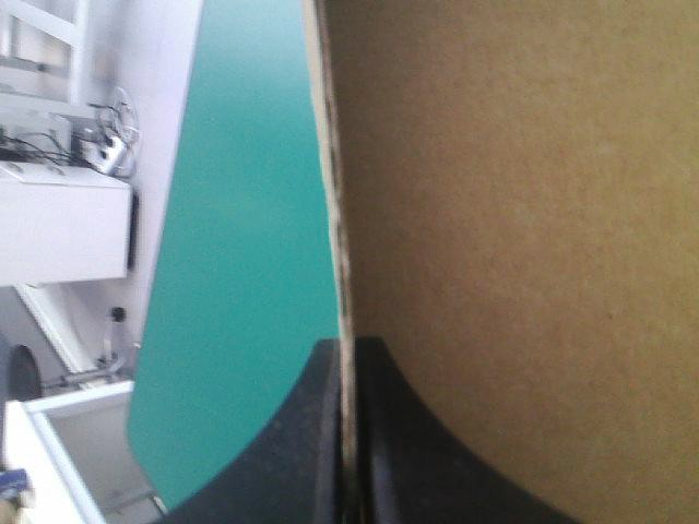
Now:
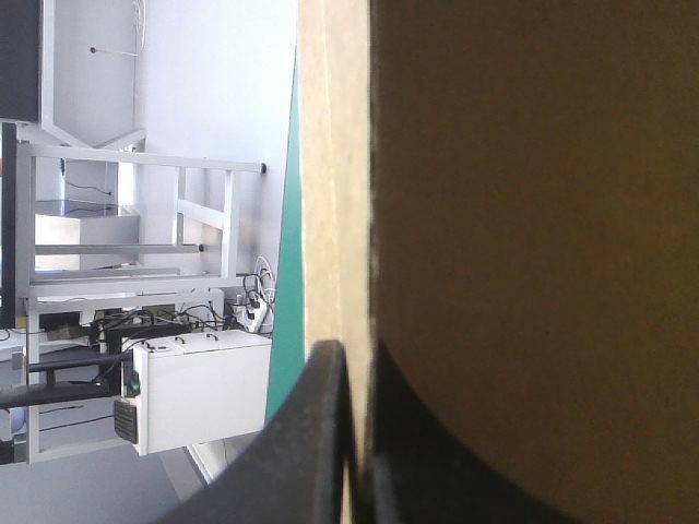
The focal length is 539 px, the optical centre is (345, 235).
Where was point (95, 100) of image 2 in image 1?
out of view
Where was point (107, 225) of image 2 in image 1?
out of view
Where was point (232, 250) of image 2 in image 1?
[83, 74]
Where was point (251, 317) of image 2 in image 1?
[105, 156]
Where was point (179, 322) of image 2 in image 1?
[12, 149]
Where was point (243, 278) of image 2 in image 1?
[95, 110]
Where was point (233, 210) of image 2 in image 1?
[87, 25]
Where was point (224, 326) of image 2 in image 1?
[70, 162]
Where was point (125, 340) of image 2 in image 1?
out of view
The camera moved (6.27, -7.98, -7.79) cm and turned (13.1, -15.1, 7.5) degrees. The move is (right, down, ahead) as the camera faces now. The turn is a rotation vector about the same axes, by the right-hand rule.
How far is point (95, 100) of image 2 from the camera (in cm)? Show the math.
In image 1: out of view, so can't triangulate
Estimated depth ≈ 386.8 cm
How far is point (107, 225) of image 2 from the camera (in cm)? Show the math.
In image 1: out of view, so can't triangulate
Estimated depth ≈ 382.1 cm
